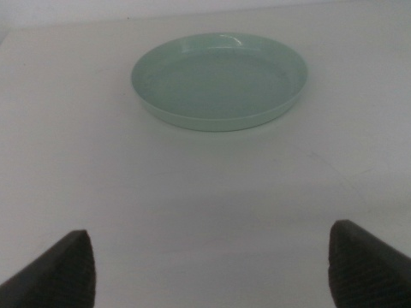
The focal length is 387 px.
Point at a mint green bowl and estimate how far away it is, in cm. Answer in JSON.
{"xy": [220, 80], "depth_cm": 43.1}
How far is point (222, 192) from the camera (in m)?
0.303
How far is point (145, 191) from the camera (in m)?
0.308
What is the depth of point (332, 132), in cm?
35.2
